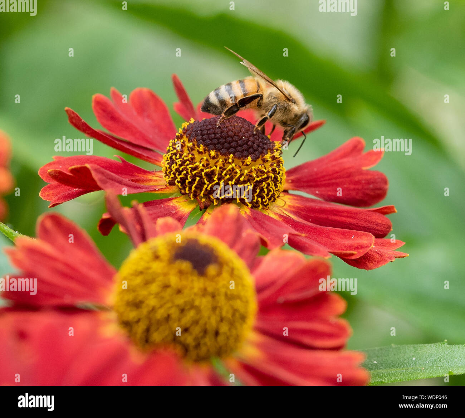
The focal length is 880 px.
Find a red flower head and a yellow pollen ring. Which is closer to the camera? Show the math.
Red flower head: pixel (231, 173), depth ≈ 12.1 cm
Yellow pollen ring: pixel (186, 295), depth ≈ 8.8 cm
Compare the depths: 8.8 < 12.1
Closer to the camera: yellow pollen ring
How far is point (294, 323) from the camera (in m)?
0.093
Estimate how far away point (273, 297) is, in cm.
9.4
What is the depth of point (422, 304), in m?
0.156
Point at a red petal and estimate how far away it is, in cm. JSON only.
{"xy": [298, 365], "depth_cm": 8.9}
